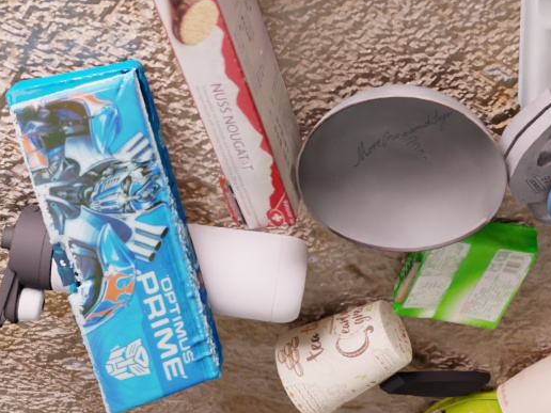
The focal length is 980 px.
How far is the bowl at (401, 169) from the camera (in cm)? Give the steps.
Edges: (296, 173), (507, 173)
Actual size ≈ 14.9 cm
Size in pixels = 507 − 296 = 211 px
Depth = focal length × actual size ÷ size in pixels = 980 × 14.9 ÷ 211 = 69.2 cm
